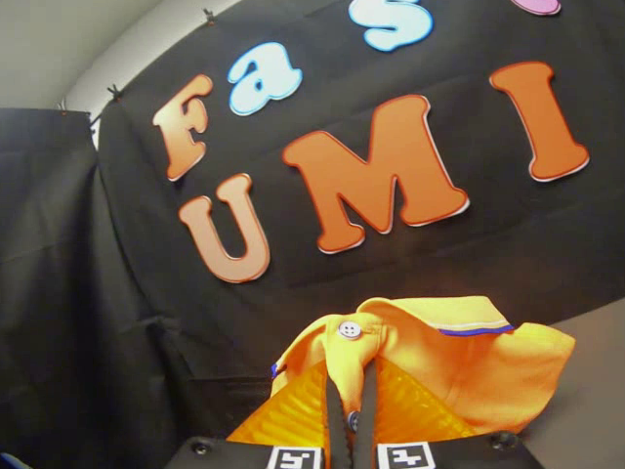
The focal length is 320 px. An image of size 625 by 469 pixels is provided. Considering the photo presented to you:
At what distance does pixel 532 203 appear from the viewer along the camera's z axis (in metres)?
0.61

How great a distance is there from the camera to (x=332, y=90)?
29.61 inches

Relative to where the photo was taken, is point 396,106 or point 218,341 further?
point 218,341

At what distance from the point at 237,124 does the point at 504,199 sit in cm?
76.5

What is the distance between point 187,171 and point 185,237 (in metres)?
0.25

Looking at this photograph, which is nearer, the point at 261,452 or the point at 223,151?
the point at 261,452

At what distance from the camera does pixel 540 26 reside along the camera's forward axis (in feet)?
1.61

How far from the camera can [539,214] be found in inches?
23.91

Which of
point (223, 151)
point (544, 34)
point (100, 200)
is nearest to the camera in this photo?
point (544, 34)

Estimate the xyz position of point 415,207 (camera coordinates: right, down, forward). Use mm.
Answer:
(241, -73, 723)

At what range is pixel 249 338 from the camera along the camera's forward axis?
1.03 m

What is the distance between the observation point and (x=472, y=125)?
632 millimetres

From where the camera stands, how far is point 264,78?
0.83m

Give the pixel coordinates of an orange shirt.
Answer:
(439, 356)

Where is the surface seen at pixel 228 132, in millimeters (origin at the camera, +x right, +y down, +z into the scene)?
(-263, -350, 904)

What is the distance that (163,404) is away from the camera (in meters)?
0.95

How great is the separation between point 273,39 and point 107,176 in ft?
3.12

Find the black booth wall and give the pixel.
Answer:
(11,258)

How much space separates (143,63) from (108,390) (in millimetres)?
1626
